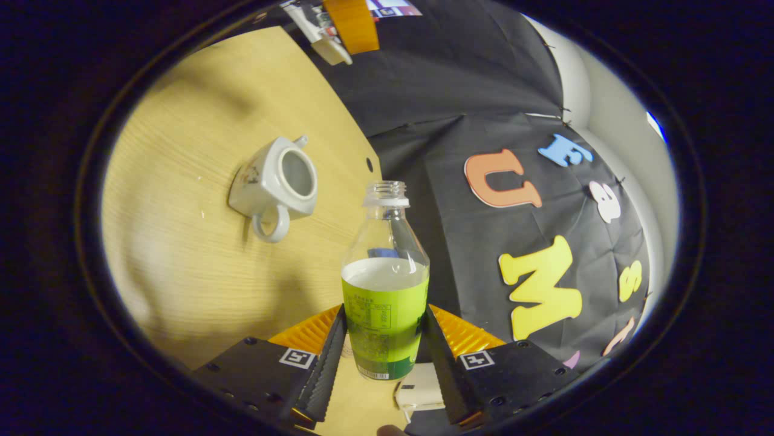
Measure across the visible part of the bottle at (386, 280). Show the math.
Actual size ~ 5.2 cm
Edges: (342, 280), (428, 280)
Size in the image = 428 - 342 = 86 px
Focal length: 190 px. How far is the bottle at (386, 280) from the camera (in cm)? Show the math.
Distance from the camera = focal length * actual size / size in the image = 190 * 5.2 / 86 = 11.5 cm
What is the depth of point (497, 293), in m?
0.491
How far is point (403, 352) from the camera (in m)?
0.110
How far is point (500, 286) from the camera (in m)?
0.500
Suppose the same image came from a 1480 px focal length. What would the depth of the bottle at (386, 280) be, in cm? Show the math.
Distance from the camera = focal length * actual size / size in the image = 1480 * 5.2 / 86 = 89.5 cm
